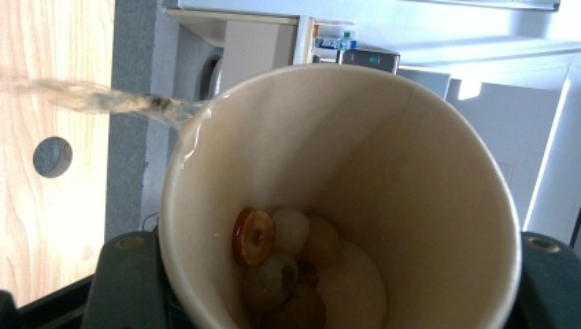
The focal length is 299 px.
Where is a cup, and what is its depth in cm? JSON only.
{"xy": [384, 170], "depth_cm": 11.5}
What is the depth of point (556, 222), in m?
2.418
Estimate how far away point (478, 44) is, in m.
1.402
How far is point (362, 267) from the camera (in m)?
0.135
